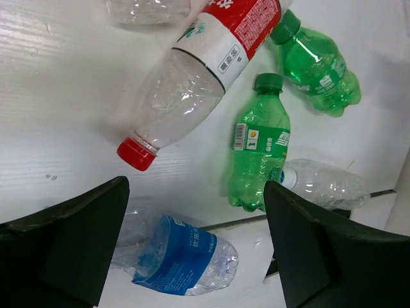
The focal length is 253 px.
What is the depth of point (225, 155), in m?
0.315
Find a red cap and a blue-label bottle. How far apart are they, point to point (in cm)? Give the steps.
Red cap: pixel (136, 153), depth ≈ 21.3 cm
Blue-label bottle: pixel (182, 257), depth ≈ 26.0 cm
Offset in the image plane ≈ 11.2 cm
Depth offset = 26.0 - 21.3 = 4.7 cm
Straight-line distance = sqrt(offset in the image plane^2 + depth offset^2) = sqrt(11.2^2 + 4.7^2) = 12.1 cm
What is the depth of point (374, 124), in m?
0.471
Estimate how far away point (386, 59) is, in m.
0.427
